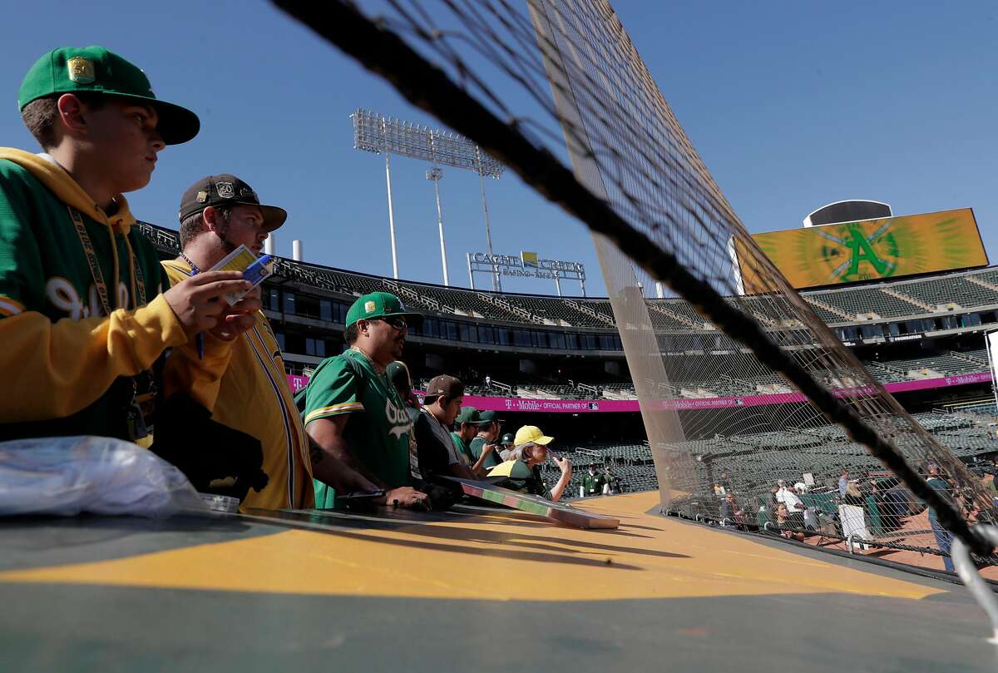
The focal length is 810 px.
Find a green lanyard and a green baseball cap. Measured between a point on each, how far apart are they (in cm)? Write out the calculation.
Green lanyard: at (101, 285), depth ≈ 126.0 cm
Green baseball cap: at (106, 83), depth ≈ 125.9 cm
Gap across the image ≈ 31.4 cm
Depth gap = 126.0 - 125.9 = 0.1 cm
Total distance = sqrt(gap across the image^2 + depth gap^2) = sqrt(31.4^2 + 0.1^2) = 31.4 cm
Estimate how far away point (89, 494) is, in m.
0.96
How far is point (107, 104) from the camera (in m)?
1.28
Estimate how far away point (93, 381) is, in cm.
108.1
